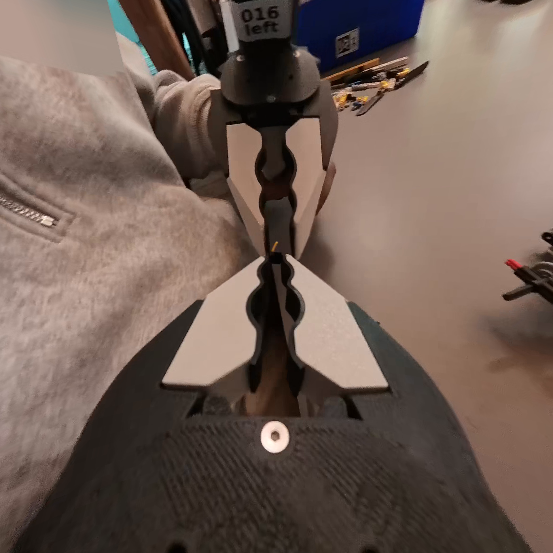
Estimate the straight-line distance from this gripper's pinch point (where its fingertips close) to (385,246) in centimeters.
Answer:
11.9

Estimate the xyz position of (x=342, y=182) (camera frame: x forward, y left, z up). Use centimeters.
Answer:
(27.7, -7.9, 11.3)

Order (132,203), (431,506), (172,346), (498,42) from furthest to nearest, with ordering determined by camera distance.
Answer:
(498,42) → (132,203) → (172,346) → (431,506)

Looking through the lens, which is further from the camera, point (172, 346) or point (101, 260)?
point (101, 260)

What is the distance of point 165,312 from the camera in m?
0.161

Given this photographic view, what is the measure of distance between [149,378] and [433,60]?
556 millimetres

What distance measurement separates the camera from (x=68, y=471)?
48 mm

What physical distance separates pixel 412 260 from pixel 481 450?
0.430 ft

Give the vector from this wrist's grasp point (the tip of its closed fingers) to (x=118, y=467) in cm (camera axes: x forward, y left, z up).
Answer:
(-10.7, 3.1, -5.2)

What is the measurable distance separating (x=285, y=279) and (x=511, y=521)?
161 millimetres

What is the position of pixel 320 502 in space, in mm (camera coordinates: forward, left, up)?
(41, -8, -40)

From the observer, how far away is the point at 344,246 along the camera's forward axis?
0.227 m

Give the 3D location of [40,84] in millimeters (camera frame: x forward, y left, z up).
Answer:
(147, 149, 121)

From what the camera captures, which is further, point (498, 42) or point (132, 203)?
point (498, 42)

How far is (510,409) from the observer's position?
133 mm

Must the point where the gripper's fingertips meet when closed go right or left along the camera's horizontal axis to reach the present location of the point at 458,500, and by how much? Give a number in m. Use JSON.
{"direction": "right", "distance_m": 0.033}

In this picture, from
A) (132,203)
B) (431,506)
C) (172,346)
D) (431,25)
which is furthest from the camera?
(431,25)

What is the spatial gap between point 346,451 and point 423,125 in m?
0.372

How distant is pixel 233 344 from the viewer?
2.98 inches

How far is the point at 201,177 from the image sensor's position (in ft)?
1.073

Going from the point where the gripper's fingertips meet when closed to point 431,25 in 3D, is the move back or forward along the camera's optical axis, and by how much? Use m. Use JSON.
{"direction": "forward", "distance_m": 0.288}

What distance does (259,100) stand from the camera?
0.163 meters

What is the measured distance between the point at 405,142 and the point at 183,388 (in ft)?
1.138

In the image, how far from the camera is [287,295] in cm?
10.7

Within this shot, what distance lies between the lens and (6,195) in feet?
0.413

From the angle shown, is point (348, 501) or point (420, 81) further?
point (420, 81)
